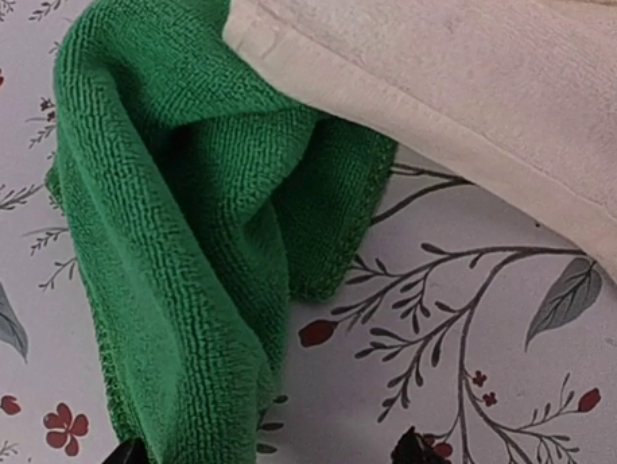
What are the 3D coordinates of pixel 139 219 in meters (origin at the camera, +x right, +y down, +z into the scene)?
(-0.035, -0.003, 0.090)

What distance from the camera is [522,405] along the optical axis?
11.2 cm

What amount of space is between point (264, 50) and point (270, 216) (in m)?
0.042

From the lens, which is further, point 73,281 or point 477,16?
point 73,281

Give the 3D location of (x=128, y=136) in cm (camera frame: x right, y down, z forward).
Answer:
(-3.9, -2.1, 9.4)

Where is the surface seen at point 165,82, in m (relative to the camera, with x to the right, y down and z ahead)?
(-0.033, -0.035, 0.100)

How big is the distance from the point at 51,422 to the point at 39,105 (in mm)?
114

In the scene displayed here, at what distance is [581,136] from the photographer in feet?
0.329

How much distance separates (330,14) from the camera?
0.312 feet

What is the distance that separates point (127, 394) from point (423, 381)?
81mm

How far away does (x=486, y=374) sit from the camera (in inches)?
4.52

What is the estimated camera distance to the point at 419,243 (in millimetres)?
126

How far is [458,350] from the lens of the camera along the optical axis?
117 millimetres

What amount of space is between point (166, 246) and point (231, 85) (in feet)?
0.132

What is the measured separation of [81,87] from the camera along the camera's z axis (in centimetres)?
9.5

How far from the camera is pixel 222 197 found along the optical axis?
105mm

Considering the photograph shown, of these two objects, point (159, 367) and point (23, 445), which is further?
point (23, 445)

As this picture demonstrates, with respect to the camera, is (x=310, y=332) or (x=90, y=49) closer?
(x=90, y=49)

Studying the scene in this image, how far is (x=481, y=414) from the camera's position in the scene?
0.367ft

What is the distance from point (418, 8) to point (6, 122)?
153mm

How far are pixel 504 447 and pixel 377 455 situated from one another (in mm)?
35
